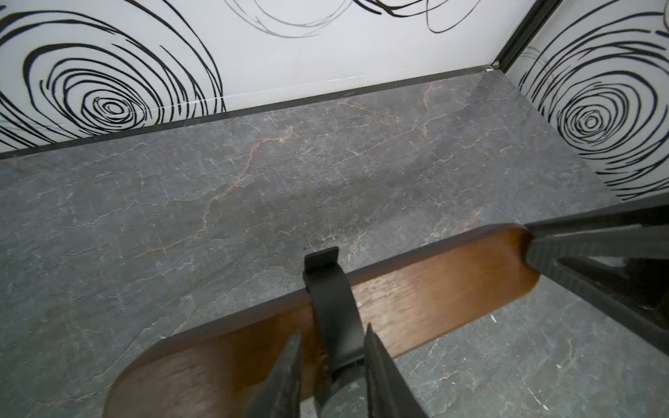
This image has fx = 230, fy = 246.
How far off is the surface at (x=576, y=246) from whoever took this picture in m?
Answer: Estimated at 0.13 meters.
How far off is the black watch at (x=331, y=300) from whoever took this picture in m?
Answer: Estimated at 0.11 meters.
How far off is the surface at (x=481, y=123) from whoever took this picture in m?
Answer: Estimated at 0.44 meters.
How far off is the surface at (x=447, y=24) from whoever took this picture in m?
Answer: Estimated at 0.43 meters.
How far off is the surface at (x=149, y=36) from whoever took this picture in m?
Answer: Estimated at 0.28 meters.
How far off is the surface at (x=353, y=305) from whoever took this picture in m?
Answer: Estimated at 0.11 meters.
